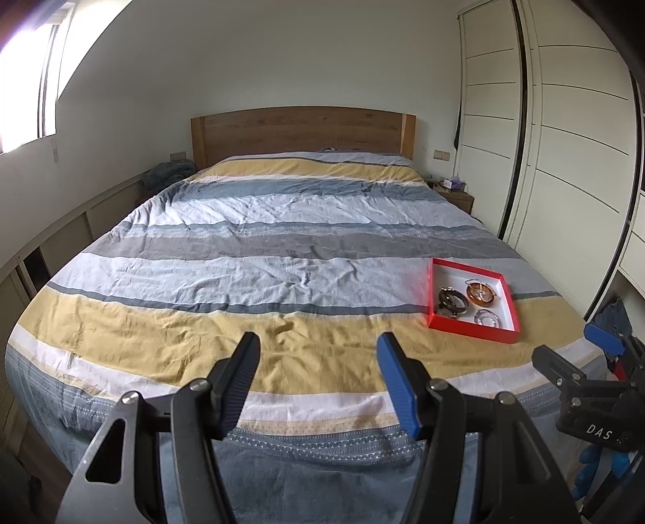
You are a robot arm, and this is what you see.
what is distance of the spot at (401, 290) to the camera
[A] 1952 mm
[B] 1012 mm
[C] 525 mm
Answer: [C] 525 mm
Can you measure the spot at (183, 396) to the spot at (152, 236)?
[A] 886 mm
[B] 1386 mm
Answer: [A] 886 mm
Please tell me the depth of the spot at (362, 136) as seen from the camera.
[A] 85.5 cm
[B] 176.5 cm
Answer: [B] 176.5 cm
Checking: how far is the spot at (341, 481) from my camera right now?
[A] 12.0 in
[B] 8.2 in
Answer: [B] 8.2 in
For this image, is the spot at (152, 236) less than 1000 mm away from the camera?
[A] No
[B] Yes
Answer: [B] Yes
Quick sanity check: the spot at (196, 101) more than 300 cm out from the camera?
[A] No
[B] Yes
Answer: [A] No
